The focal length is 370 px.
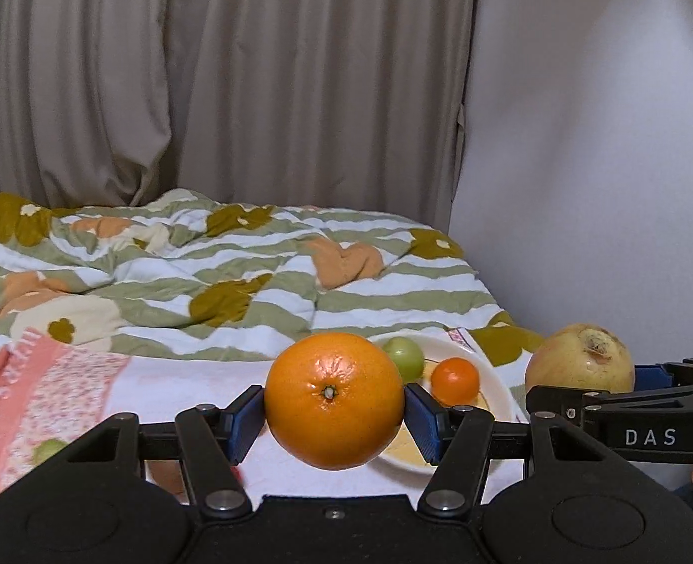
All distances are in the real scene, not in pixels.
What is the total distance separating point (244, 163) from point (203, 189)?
0.192m

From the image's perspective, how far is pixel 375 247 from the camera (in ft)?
3.504

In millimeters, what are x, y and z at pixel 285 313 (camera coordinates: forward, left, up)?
(758, 125, -64)

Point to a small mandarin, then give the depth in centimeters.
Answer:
(455, 382), 38.3 centimeters

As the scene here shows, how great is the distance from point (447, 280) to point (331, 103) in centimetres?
81.2

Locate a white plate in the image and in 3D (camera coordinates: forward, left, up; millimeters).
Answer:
[497,388], at (401, -178, -123)

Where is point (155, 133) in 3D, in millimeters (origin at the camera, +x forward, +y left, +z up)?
(1099, 650, 526)

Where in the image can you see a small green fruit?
[405, 357]

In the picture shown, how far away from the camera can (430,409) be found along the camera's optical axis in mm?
117

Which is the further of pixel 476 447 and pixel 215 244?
pixel 215 244

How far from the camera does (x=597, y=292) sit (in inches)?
30.42

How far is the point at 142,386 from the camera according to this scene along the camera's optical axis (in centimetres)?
36.8

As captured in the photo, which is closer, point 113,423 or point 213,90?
point 113,423

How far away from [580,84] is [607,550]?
107.3 cm

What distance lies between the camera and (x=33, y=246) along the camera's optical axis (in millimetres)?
776

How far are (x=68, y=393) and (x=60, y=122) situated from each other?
1.208 metres

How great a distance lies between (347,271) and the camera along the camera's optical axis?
98.2 cm

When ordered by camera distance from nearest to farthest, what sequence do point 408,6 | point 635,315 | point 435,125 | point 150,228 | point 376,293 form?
point 635,315, point 376,293, point 150,228, point 408,6, point 435,125

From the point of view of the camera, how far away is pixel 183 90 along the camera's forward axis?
1.133 m

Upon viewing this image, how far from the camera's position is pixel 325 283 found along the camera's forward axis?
93.0 cm
